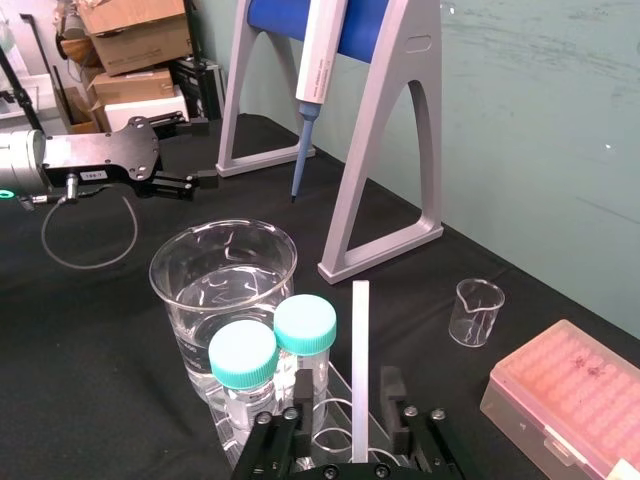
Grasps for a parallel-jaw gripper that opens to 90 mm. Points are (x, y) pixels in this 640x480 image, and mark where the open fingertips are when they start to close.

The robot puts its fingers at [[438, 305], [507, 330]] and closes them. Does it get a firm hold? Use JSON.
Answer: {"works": true}

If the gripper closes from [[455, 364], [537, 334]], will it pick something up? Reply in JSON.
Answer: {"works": false, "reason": "slips"}

